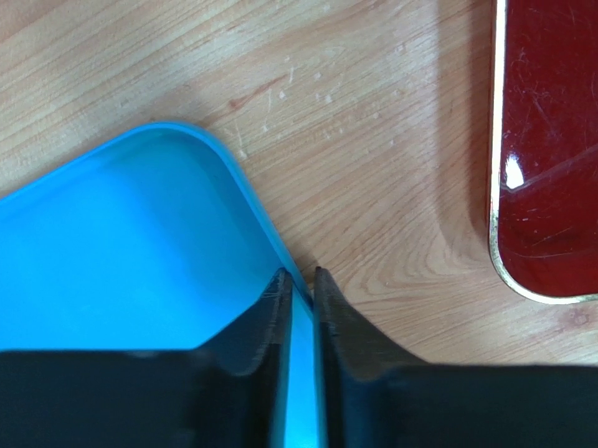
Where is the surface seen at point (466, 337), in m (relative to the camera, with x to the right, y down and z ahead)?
(0.069, 0.047, 0.165)

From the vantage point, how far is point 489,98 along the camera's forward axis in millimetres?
130

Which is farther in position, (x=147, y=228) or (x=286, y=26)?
(x=147, y=228)

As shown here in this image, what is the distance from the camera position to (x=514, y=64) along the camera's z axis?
0.410 feet

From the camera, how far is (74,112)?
131 mm

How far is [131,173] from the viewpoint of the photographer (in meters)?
0.138

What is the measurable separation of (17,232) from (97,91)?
0.060m

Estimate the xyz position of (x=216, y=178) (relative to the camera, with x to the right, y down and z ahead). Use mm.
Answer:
(-28, -15, 139)

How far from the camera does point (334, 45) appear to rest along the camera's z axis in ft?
0.410

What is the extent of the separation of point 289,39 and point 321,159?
0.039 m

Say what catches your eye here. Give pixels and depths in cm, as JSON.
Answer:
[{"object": "blue lid", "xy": [88, 271], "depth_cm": 15.0}]

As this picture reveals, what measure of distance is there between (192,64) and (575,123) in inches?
4.95

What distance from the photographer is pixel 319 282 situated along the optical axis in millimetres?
123

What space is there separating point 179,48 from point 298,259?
0.265 ft

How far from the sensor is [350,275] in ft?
0.505

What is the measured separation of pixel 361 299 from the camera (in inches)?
6.22

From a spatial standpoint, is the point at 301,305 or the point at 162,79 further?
the point at 301,305
